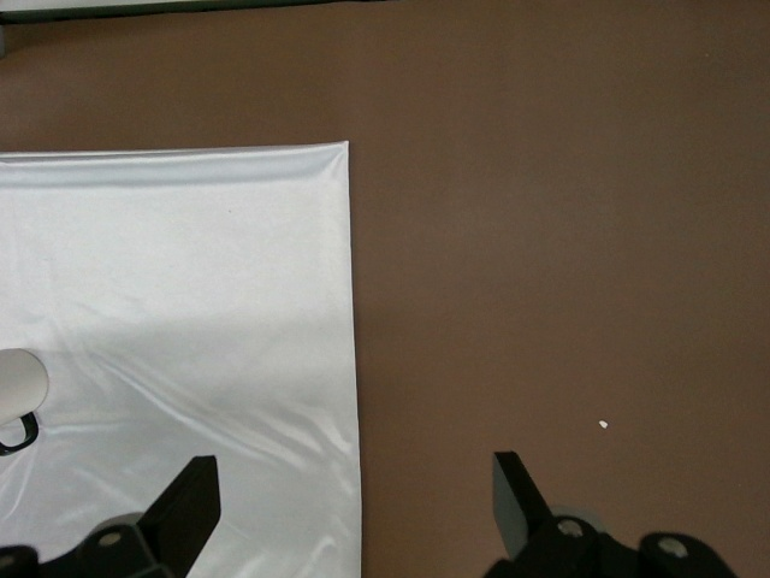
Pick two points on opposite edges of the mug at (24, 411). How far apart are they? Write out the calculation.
Real span ≈ 12.2 cm
Opposite edges: (24, 351), (24, 446)
Apparent span = 446 - 351 = 95 px
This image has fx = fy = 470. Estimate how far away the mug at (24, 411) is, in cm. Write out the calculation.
Distance = focal length × real span / apparent span = 470 × 12.2 / 95 = 60.4 cm
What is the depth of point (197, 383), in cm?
58.2
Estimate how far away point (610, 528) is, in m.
0.567
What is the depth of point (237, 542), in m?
0.588
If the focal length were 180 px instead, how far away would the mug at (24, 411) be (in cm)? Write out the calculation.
Distance = focal length × real span / apparent span = 180 × 12.2 / 95 = 23.1 cm
